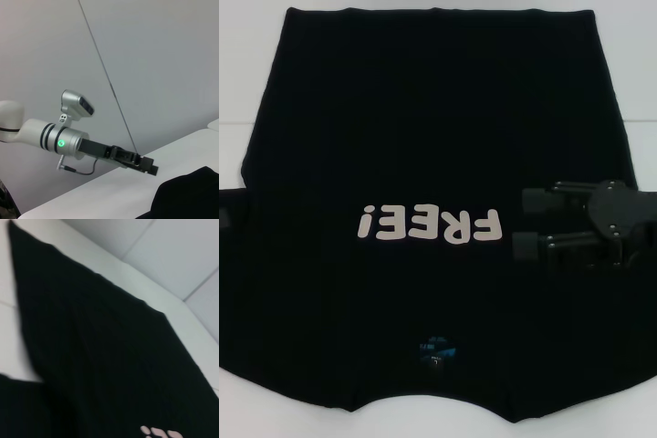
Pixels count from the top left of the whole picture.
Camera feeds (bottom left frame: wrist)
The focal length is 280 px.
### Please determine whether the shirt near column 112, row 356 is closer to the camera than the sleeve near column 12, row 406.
No

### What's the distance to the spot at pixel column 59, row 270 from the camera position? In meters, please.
About 0.56 meters.

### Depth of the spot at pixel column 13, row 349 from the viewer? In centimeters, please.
It's roughly 31 centimeters from the lens.

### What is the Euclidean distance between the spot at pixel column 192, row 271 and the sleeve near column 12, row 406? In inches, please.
Roughly 43 inches in a straight line.

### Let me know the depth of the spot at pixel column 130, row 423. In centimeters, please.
Around 36 centimeters.

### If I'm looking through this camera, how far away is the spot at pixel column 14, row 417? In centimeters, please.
The spot at pixel column 14, row 417 sits about 25 centimeters away.

